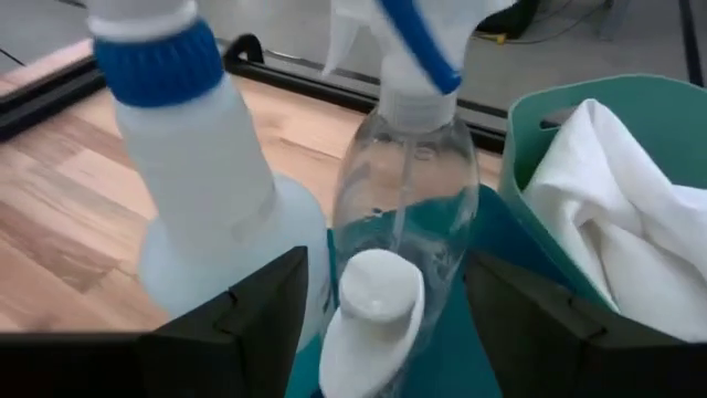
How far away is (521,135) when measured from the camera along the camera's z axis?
1.061 ft

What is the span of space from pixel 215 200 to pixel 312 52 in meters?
2.55

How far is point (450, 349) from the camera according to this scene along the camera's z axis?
282 millimetres

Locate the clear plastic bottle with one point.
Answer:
(414, 166)

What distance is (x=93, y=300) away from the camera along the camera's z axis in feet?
1.04

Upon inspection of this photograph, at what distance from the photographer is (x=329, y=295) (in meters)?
0.19

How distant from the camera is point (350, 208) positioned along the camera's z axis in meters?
0.18

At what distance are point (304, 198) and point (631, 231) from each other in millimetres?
264

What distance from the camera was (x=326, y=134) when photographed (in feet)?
1.52

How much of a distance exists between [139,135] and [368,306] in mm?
86

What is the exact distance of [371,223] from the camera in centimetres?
17.5

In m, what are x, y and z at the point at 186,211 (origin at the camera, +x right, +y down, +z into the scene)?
(-0.058, 0.004, 0.124)

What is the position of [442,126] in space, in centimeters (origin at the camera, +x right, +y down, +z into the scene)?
(3.7, -3.1, 15.1)

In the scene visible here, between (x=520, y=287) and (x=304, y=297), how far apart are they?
0.182 ft

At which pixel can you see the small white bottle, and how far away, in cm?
[376, 304], 11.4 cm

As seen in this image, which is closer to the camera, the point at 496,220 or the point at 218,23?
the point at 496,220

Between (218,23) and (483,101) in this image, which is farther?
(218,23)

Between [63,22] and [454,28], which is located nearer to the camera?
[454,28]

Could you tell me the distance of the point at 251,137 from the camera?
0.13 m
